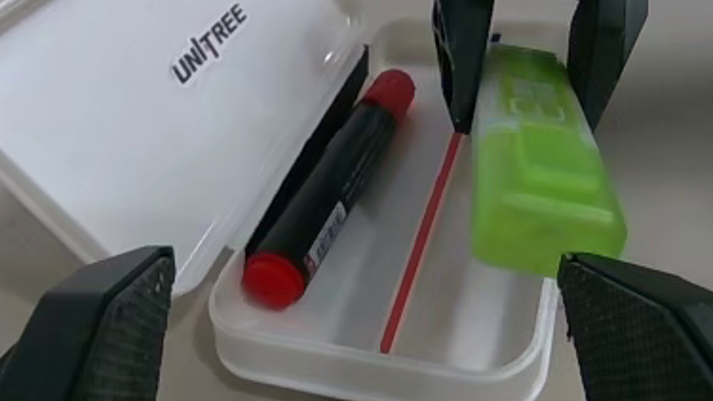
The white lid appears at a camera distance of one hundred ninety-one millimetres.
The red marker @ column 295, row 244 is roughly sixteen millimetres across.
The photo places the green marker @ column 544, row 204 at a depth of one hundred forty-nine millimetres.
